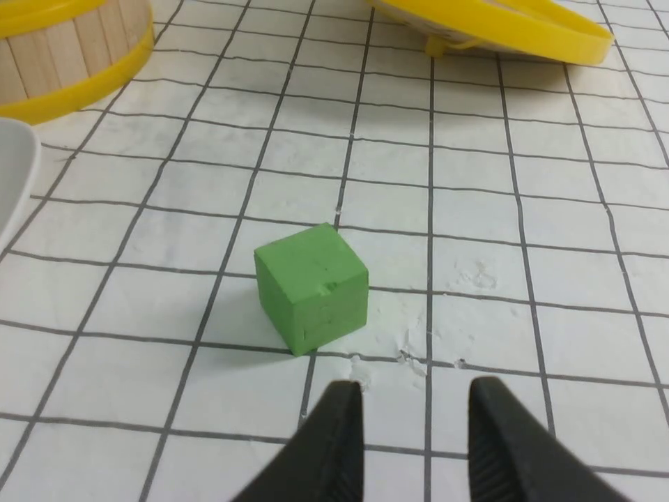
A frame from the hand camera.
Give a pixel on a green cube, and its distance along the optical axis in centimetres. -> (312, 286), 24.3 cm
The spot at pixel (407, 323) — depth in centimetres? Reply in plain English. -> The estimated depth of the spot at pixel (407, 323) from the camera is 27.8 cm.
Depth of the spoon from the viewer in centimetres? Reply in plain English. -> I can't tell, because I don't see any spoon.
